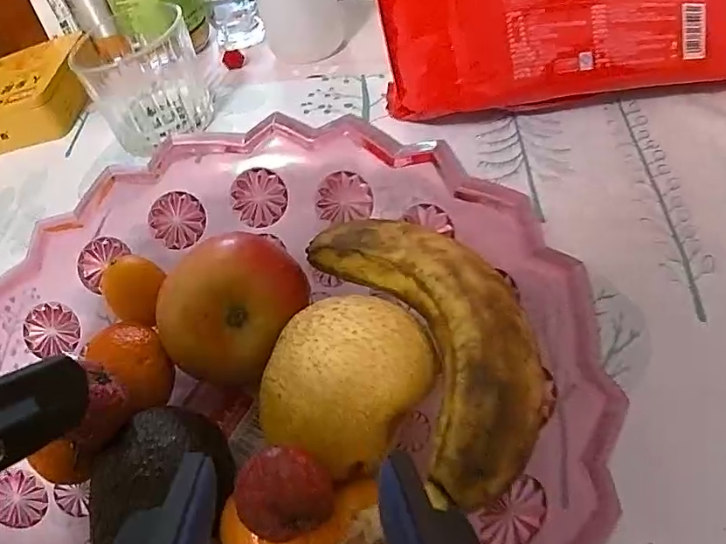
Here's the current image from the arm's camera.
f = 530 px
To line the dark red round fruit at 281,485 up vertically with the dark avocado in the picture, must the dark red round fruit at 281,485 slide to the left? yes
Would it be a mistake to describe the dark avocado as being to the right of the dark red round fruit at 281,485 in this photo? yes
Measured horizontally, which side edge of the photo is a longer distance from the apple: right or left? right
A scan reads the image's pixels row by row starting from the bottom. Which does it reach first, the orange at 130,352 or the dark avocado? the dark avocado
